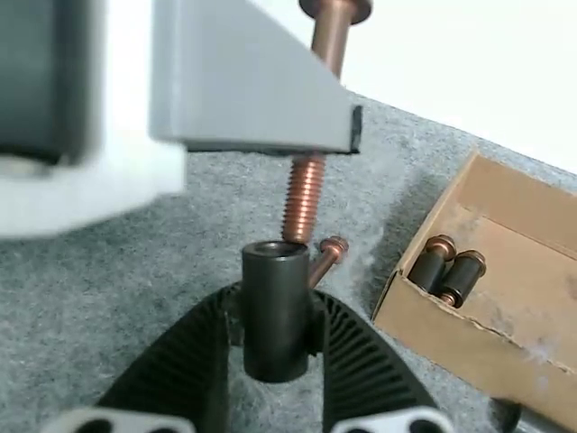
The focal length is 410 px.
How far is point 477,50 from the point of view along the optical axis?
41.4 centimetres

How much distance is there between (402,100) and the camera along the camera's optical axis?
477 mm

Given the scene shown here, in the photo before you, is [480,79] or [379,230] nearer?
[379,230]

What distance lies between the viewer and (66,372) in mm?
189

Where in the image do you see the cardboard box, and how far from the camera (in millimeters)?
[451,338], 210 millimeters

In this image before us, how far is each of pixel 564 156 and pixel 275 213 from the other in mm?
332

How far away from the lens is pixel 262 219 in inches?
11.50

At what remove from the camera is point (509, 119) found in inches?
17.17

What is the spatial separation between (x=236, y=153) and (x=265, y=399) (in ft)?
0.707

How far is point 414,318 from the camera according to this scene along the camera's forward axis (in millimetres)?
216

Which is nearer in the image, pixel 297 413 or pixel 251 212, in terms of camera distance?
pixel 297 413

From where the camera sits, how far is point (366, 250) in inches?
11.32

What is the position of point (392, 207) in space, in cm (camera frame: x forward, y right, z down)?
(33.3, 7.6, -0.7)

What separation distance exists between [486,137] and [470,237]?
192 millimetres

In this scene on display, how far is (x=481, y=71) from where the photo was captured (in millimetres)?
423

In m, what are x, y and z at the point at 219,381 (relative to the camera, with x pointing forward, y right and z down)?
(0.091, -0.018, 0.037)

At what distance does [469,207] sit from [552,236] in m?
0.064

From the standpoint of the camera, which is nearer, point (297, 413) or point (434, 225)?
point (297, 413)

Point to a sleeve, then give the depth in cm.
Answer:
[275,271], 10.3 cm
